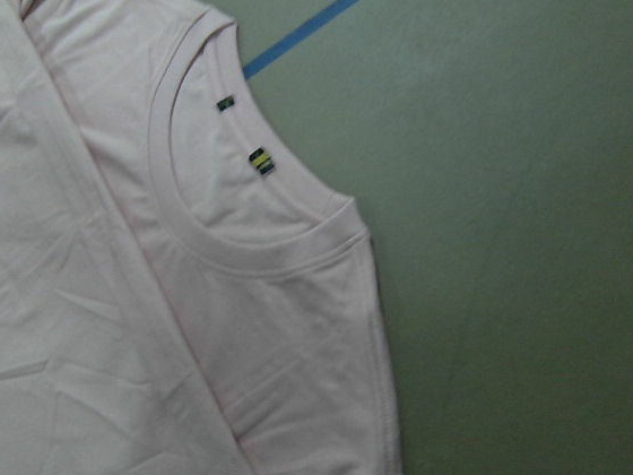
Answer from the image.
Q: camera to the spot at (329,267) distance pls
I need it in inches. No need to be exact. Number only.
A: 12
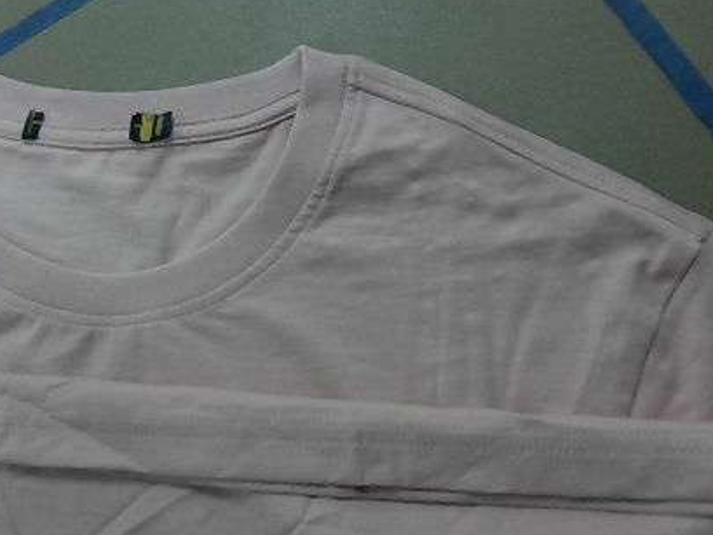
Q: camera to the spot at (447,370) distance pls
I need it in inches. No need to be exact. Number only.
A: 11
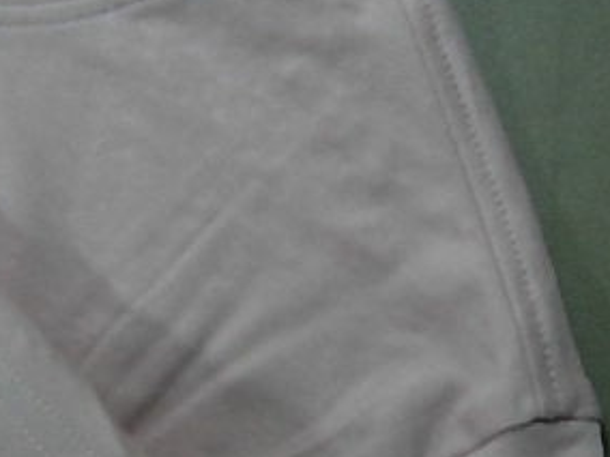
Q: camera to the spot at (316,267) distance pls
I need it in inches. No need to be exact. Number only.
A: 8
